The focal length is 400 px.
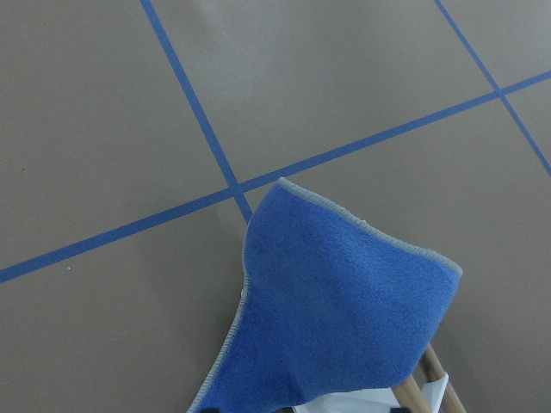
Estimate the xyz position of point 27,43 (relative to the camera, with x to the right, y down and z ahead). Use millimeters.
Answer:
(-237, -158, 381)

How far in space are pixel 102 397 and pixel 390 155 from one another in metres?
0.367

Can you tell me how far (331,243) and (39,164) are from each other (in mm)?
264

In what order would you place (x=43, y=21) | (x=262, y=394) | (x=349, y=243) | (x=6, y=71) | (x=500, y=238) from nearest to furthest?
1. (x=349, y=243)
2. (x=262, y=394)
3. (x=6, y=71)
4. (x=43, y=21)
5. (x=500, y=238)

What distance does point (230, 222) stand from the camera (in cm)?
37.9

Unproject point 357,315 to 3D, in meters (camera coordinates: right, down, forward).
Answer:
(0.051, 0.066, 0.249)

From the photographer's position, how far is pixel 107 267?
1.103ft

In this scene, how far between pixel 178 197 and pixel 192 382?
0.161 metres

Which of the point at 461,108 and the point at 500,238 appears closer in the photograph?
the point at 500,238

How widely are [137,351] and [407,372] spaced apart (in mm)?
209

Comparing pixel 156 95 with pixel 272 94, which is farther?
pixel 272 94

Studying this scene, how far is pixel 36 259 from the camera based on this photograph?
32.3 cm

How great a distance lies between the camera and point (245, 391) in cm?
31.8

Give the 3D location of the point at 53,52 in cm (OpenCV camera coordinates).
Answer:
(-21.4, -15.1, 38.5)

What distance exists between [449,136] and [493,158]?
2.56 inches

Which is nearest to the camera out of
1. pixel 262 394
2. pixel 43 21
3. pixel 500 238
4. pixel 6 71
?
pixel 262 394

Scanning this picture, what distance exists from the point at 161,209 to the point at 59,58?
0.590 ft

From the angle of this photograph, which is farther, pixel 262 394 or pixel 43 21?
pixel 43 21

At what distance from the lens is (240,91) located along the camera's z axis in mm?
430

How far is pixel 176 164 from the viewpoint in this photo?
382mm

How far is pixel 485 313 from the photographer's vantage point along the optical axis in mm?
426

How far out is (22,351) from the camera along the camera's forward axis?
0.300m

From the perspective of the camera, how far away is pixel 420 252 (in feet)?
0.863
